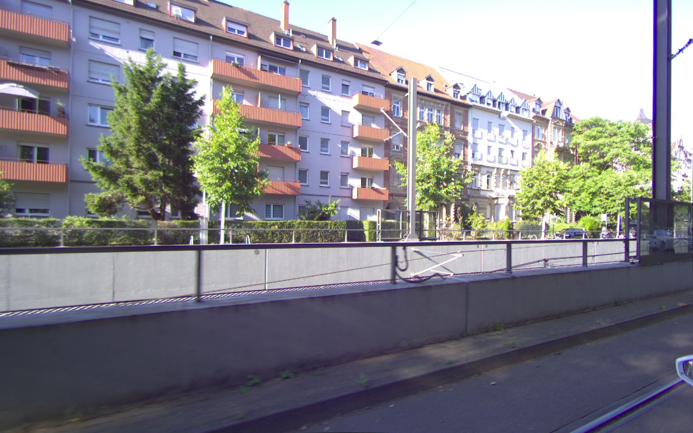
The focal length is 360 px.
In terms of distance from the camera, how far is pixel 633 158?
46525mm

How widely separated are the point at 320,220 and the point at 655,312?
21869 millimetres

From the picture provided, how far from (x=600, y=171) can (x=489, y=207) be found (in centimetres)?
1327

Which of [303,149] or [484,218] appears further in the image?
[484,218]

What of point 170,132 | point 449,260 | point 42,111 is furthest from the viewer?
point 42,111

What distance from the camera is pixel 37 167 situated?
2186cm

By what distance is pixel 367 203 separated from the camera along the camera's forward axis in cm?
3575

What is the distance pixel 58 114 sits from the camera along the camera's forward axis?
73.5 ft

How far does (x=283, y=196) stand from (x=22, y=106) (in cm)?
2009

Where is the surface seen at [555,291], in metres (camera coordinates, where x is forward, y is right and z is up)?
(5.29, 3.07, -1.03)

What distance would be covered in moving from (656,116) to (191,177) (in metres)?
22.5

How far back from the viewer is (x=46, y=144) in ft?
75.2

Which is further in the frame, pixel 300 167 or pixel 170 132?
pixel 300 167

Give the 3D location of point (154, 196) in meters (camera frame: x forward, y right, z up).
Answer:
(24.94, -13.68, 1.54)

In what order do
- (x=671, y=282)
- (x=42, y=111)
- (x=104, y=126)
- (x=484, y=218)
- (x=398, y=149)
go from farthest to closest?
(x=484, y=218) > (x=398, y=149) > (x=42, y=111) > (x=104, y=126) > (x=671, y=282)

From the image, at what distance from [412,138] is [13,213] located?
24780 millimetres

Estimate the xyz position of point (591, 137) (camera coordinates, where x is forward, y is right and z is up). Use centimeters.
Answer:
(4803, 3270, 1062)

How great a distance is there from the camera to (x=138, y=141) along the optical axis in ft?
65.4

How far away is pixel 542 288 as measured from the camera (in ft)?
16.6

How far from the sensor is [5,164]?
69.3 feet

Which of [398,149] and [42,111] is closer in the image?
[42,111]

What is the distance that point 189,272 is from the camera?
10.0 m

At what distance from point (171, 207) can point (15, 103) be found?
10709mm
